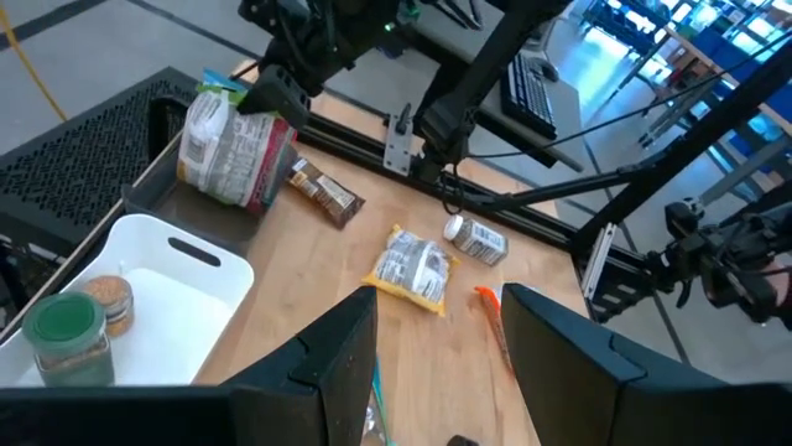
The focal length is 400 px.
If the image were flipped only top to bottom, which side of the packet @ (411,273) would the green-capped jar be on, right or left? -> left
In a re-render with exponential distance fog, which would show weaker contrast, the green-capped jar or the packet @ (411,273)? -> the packet
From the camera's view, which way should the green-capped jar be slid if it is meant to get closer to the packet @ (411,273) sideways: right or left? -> right
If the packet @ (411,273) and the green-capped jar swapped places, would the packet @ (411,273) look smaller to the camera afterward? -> no
